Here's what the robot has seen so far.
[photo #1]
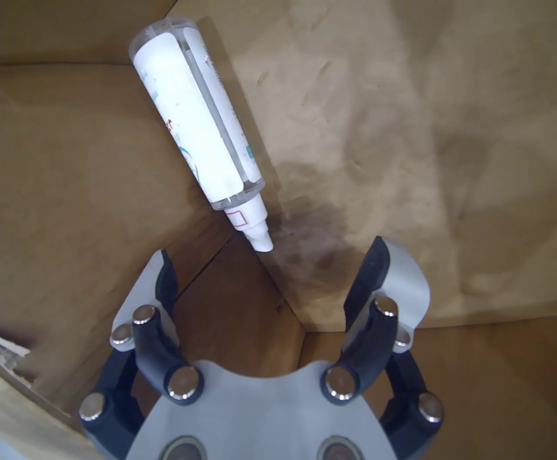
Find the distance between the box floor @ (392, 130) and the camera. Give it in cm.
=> 11.0 cm
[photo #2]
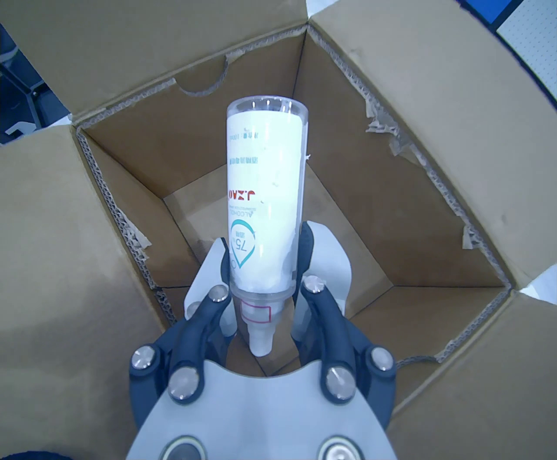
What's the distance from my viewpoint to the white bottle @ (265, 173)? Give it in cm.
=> 9.0 cm
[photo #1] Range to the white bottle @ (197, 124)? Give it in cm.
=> 10.8 cm
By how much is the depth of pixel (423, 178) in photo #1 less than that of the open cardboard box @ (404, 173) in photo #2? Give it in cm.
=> 6.8 cm
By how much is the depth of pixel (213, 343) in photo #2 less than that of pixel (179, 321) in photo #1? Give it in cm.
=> 4.4 cm
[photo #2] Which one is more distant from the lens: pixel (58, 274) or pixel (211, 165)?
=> pixel (211, 165)
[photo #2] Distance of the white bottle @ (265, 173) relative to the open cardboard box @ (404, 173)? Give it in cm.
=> 15.8 cm
